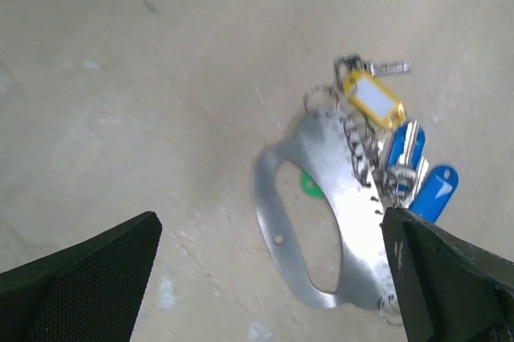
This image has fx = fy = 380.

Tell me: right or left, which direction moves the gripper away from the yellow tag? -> left
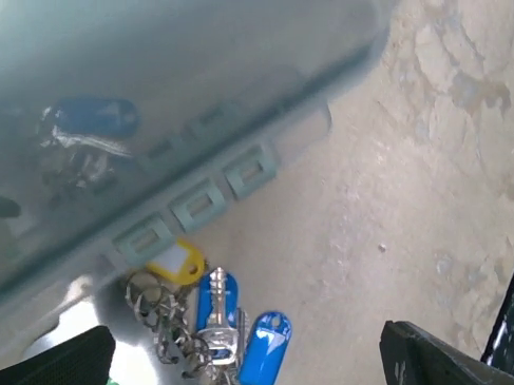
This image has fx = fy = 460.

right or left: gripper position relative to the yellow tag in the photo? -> right
